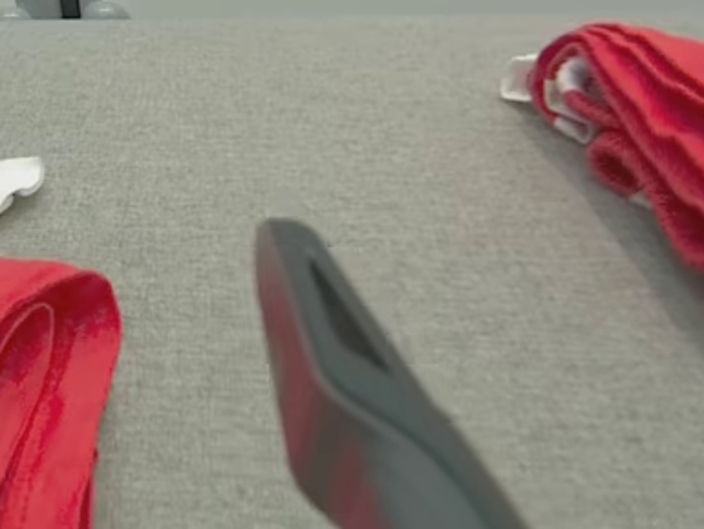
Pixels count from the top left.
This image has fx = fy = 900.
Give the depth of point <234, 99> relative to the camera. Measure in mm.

It's 329 millimetres away.

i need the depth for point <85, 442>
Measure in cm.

About 18.4 centimetres.

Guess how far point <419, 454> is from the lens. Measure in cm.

Point <419, 454> sits about 8.2 centimetres away.

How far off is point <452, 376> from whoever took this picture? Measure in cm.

22.7 centimetres or so.

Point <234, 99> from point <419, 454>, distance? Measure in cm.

About 26.3 centimetres, straight-line.

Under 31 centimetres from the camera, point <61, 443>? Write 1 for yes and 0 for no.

1

